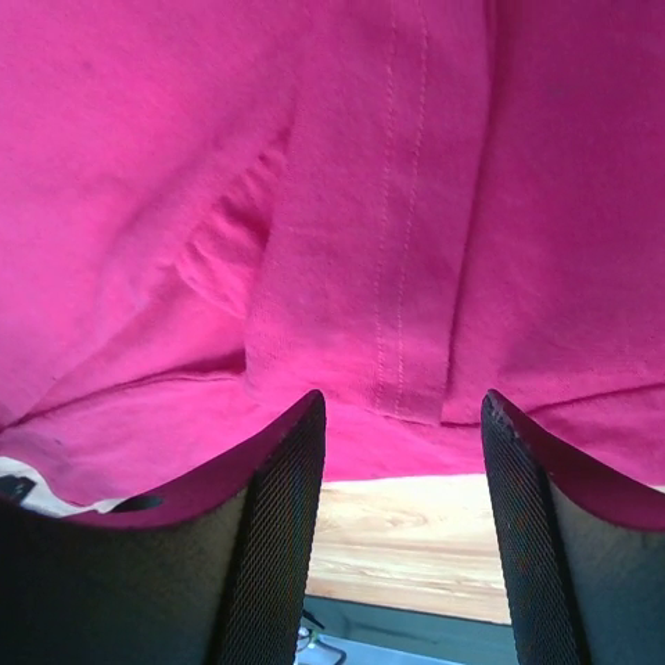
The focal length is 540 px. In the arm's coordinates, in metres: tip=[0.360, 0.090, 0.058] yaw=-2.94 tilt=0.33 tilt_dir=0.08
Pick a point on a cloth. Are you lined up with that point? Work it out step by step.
Cloth: pixel (575, 207)
Going straight down, the gripper lands at: (428, 346)
Offset right in the image ≈ 0.033 m
Offset up in the image ≈ 0.049 m
Image right, in the arm's axes = (cos(yaw), sin(yaw)) = (cos(-2.94), sin(-2.94)) = (-0.980, -0.200)
Image up, in the arm's axes = (-sin(yaw), cos(yaw)) = (0.200, -0.980)
Move = offset right · image right + offset up · image up = 0.033 · (-0.980, -0.200) + 0.049 · (0.200, -0.980) = (-0.023, -0.055) m
New position = tip + move = (0.360, 0.090) + (-0.023, -0.055) = (0.337, 0.035) m
Distance to move = √((-0.023)² + (-0.055)²) = 0.060 m
Lined up (within 0.02 m)? 0.060 ≥ 0.02, so no
